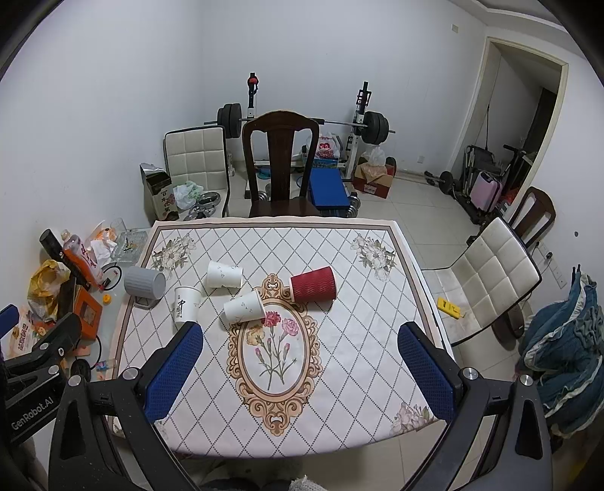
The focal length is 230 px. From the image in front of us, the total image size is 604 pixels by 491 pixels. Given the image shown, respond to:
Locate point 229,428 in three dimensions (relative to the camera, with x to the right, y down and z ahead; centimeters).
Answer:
(-14.7, 36.0, 37.4)

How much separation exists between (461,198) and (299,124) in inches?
94.97

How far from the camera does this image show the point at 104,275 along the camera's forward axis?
0.569 metres

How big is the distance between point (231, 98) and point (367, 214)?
1.705 meters

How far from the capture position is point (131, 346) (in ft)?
1.491

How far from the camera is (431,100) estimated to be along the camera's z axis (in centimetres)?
185.3

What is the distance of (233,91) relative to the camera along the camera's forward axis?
5.607 ft

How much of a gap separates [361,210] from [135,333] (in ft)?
6.488

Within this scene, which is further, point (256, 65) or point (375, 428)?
point (256, 65)

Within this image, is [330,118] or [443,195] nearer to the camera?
[330,118]

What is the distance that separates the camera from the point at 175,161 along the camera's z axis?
124.5 centimetres

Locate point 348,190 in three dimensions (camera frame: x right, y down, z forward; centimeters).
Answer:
(48.0, -65.6, 221.9)

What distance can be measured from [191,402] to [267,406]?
0.557 feet

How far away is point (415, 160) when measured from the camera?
98.41 inches

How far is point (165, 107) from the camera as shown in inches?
41.66

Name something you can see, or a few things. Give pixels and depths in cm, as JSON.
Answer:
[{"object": "grey ribbed cup", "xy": [144, 282], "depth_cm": 50.1}, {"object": "white chair", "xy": [487, 272], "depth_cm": 85.7}, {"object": "red ribbed cup", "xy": [312, 284], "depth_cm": 55.1}]

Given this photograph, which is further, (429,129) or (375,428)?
(429,129)

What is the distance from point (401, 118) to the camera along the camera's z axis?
6.779 feet
